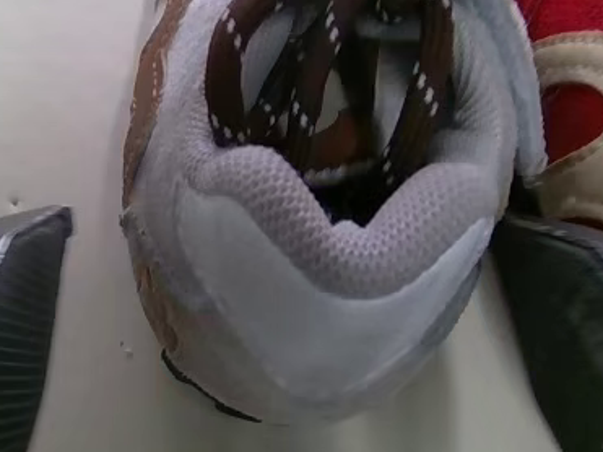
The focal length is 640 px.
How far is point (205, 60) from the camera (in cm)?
8.4
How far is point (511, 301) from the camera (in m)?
0.090
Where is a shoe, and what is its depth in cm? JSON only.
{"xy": [335, 101], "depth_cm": 8.5}
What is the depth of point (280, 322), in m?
0.074
